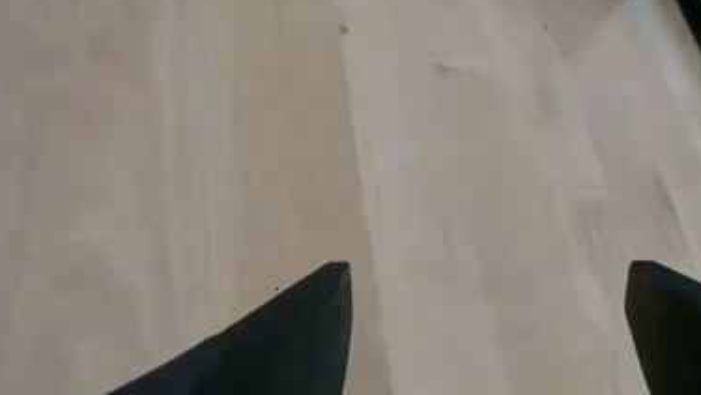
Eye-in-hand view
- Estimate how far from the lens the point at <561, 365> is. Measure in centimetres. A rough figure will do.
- About 22cm.
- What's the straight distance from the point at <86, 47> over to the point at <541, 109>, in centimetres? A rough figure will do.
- About 20cm apart.
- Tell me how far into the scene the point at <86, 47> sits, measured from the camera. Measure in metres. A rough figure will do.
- About 0.21m from the camera.
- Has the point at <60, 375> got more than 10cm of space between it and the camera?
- yes
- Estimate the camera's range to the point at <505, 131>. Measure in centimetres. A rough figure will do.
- Maybe 27cm.
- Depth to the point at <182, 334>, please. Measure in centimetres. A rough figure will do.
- 17cm or so.
